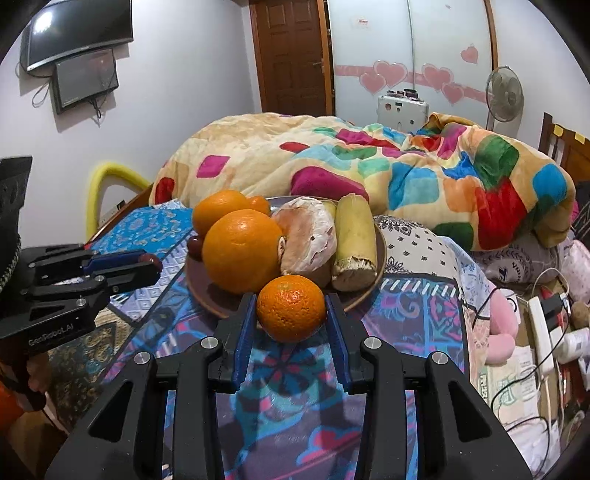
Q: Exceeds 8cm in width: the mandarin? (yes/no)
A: no
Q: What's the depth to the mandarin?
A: 10.5cm
